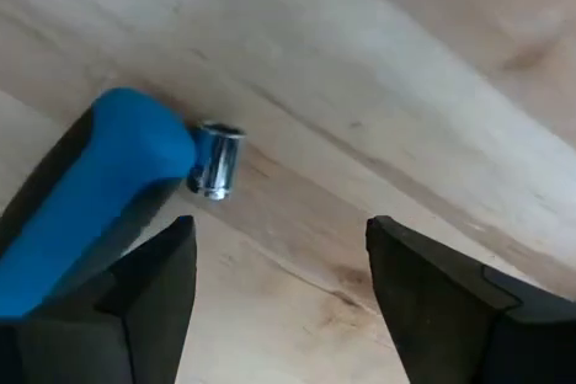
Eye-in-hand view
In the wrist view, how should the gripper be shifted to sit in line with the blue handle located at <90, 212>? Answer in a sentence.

The offset is 5.1 centimetres left and 0.8 centimetres up.

